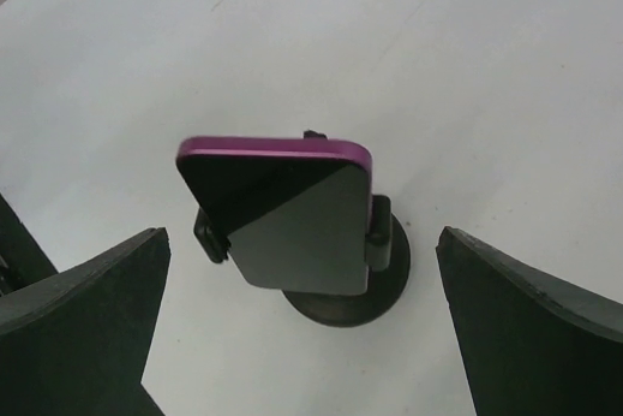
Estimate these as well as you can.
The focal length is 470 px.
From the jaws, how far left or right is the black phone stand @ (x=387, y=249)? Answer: The lateral offset of the black phone stand @ (x=387, y=249) from the gripper fingertips is 3.8 centimeters to the right.
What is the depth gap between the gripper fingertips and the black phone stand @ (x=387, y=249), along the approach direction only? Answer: The approach depth from the fingertips to the black phone stand @ (x=387, y=249) is about 3.0 centimeters.
